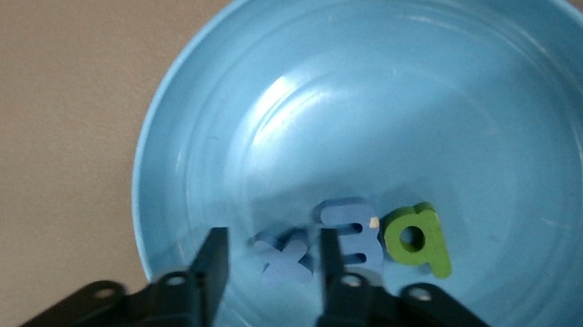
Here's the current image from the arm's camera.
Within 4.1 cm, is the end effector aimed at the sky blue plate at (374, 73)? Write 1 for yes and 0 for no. 0
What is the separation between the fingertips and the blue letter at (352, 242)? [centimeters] Close to 3.5 cm.
